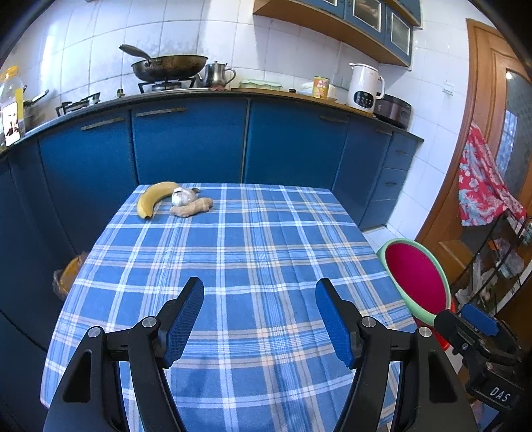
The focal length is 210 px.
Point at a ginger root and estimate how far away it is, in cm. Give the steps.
Location: (202, 204)
Edge pixels: (171, 214), (213, 202)
Size in the image = √((213 - 171)² + (214 - 202)²) = 44 px
Real size ≈ 9.1 cm
Distance = focal length · real size / size in the image = 210 · 9.1 / 44 = 43.4 cm
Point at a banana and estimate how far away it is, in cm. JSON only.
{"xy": [159, 191], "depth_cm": 42.8}
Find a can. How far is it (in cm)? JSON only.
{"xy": [320, 89], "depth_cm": 75.0}
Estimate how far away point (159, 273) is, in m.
0.280
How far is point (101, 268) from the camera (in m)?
0.261
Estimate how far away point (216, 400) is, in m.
0.152
